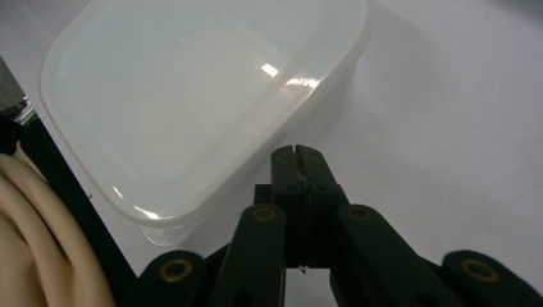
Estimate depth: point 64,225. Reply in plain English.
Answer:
Relative to the camera, point 64,225 sits at a depth of 24.4 centimetres.
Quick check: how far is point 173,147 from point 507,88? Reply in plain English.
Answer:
distance from point 173,147 to point 507,88 is roughly 18.2 centimetres
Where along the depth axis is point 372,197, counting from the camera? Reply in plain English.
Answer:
Point 372,197 appears at a camera distance of 14.6 centimetres.
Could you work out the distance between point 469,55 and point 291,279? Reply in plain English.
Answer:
The vector from point 469,55 to point 291,279 has a length of 15.4 centimetres.
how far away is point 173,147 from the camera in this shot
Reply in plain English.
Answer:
The camera sees point 173,147 at a depth of 16.3 centimetres.
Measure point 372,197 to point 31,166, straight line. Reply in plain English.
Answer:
Point 372,197 and point 31,166 are 32.3 centimetres apart.
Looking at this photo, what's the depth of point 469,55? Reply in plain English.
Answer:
The depth at point 469,55 is 14.9 centimetres.
